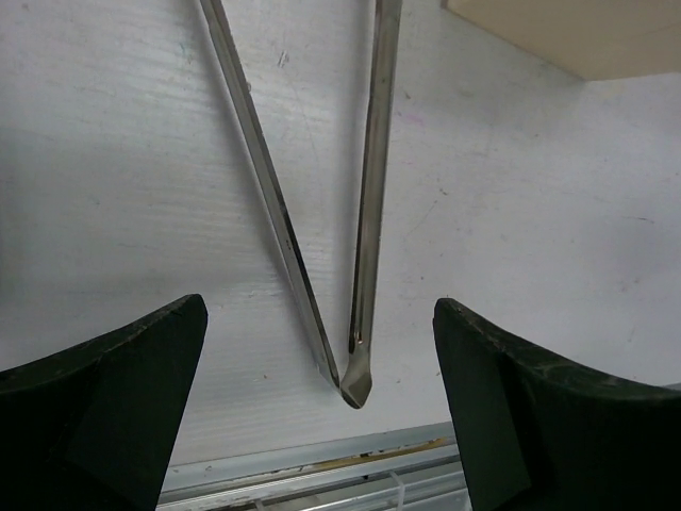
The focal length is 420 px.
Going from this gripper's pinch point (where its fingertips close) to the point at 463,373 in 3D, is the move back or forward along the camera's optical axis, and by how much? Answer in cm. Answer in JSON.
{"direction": "back", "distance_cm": 3.4}

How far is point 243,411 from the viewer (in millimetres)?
221

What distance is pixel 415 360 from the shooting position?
0.859 ft

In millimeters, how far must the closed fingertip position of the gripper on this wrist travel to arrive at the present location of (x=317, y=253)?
68

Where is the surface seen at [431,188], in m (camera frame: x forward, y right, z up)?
(0.232, 0.055, 0.039)

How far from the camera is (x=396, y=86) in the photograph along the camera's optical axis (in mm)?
208

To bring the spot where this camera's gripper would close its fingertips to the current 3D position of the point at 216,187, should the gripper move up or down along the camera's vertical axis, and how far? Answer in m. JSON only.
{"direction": "up", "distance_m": 0.049}

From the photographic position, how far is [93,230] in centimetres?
17.0

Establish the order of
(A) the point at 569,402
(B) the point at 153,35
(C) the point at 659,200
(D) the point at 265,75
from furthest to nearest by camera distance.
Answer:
(C) the point at 659,200, (D) the point at 265,75, (B) the point at 153,35, (A) the point at 569,402

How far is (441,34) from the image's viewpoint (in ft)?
0.689

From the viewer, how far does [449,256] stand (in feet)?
0.822

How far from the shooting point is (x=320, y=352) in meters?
0.227

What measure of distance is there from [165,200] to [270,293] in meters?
0.066

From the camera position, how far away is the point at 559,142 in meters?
0.263

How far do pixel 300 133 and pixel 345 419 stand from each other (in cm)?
16.7

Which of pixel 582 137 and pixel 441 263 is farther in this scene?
pixel 582 137

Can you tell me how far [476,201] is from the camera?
0.813 ft

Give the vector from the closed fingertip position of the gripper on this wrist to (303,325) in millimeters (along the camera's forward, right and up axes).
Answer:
(72, -10, -18)

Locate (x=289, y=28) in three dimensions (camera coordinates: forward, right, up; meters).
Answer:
(0.180, -0.018, 0.100)

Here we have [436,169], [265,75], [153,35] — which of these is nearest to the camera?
[153,35]

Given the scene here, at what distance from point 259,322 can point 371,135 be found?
10.9 centimetres

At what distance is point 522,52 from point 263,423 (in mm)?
252

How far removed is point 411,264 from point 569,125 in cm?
13.9

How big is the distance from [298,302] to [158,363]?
0.108 m

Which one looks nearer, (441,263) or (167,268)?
(167,268)

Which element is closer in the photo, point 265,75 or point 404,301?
point 265,75

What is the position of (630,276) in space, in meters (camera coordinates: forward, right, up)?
(0.333, 0.240, -0.013)
